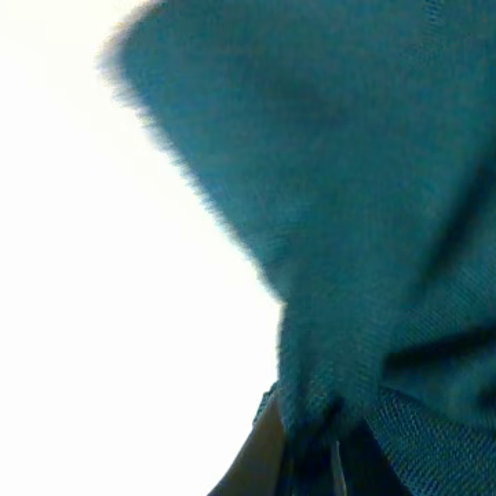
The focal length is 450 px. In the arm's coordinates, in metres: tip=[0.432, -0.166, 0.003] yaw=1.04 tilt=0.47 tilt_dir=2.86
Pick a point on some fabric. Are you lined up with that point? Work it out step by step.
Fabric: pixel (466, 160)
Where the gripper would land: (315, 387)
Offset right in the image: about 0.037 m
Offset up in the image: about 0.056 m
Image right, in the arm's axes = (cos(yaw), sin(yaw)) = (cos(1.04), sin(1.04)) = (0.506, 0.862)
Image up, in the arm's axes = (-sin(yaw), cos(yaw)) = (-0.862, 0.506)
Move = offset right * image right + offset up * image up = 0.037 * (0.506, 0.862) + 0.056 * (-0.862, 0.506) = (-0.030, 0.060) m
Target = tip + move = (0.432, -0.166) + (-0.030, 0.060) = (0.402, -0.106) m
Length of the move = sqrt((-0.030)^2 + 0.060^2) = 0.067 m
Lined up (within 0.02 m)? 0.067 >= 0.02, so no
